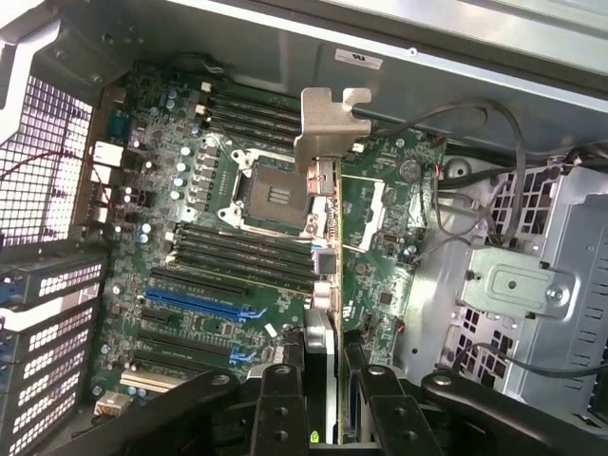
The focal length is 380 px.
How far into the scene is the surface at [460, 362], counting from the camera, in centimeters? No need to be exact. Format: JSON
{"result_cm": 33}

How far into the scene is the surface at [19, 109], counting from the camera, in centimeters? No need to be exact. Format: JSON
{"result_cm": 21}

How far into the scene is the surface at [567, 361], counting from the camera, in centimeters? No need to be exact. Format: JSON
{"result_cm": 29}

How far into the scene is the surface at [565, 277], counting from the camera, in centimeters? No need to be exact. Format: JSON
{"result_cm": 28}

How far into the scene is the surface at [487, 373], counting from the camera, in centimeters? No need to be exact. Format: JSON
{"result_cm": 31}

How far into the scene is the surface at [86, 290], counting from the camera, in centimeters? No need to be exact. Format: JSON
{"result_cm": 32}

